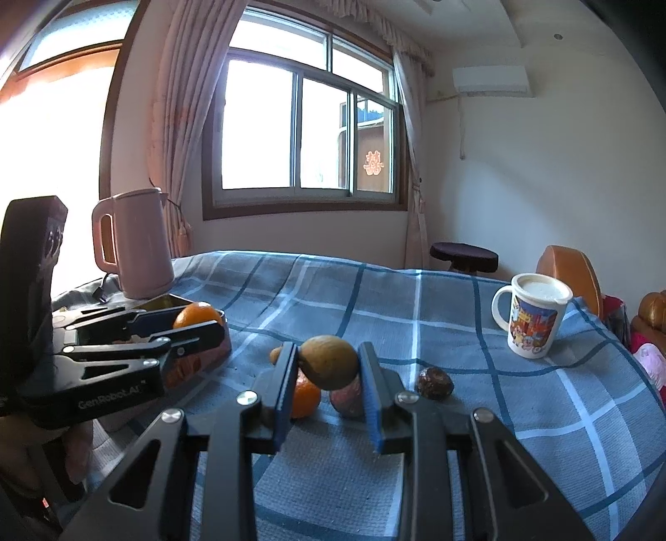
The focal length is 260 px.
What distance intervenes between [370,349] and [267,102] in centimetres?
169.0

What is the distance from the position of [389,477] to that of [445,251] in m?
2.022

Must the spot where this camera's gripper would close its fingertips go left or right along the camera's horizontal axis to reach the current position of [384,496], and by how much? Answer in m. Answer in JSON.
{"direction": "right", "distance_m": 0.039}

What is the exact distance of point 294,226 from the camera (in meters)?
1.566

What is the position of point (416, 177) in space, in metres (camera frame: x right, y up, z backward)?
(0.882, 1.038, -2.197)

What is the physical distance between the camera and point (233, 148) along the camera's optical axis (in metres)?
1.240

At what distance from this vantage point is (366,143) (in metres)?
1.960

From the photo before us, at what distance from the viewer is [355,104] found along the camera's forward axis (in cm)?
165.0

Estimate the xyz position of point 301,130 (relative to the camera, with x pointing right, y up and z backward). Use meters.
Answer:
(-0.152, 1.014, -1.456)

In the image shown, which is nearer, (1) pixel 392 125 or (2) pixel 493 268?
(2) pixel 493 268

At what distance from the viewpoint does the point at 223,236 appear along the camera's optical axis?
127.0 cm

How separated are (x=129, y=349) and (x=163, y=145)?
45.60 inches

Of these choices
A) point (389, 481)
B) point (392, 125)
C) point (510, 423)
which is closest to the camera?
point (389, 481)

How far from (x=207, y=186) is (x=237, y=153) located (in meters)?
0.300

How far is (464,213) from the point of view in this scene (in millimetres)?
2177

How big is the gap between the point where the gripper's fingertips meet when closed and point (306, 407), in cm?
8.8

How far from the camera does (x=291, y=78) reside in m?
1.300

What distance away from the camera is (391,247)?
2.322 meters

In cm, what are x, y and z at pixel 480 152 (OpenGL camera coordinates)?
(148.2, 125.5, -185.0)

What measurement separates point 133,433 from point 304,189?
5.420 feet

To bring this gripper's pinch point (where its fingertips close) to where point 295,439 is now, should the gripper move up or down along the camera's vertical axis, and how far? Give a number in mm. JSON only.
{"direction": "down", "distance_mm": 89}

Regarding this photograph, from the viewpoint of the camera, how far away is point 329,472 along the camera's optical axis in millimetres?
148

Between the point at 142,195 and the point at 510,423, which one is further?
the point at 142,195

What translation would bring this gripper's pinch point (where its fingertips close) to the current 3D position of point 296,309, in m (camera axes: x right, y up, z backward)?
(-0.045, -0.002, -0.264)

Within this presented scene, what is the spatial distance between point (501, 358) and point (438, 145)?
102.75 inches

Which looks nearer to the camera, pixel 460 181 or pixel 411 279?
pixel 411 279

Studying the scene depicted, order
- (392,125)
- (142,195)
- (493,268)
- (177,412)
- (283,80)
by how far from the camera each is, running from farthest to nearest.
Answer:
(392,125)
(493,268)
(283,80)
(142,195)
(177,412)
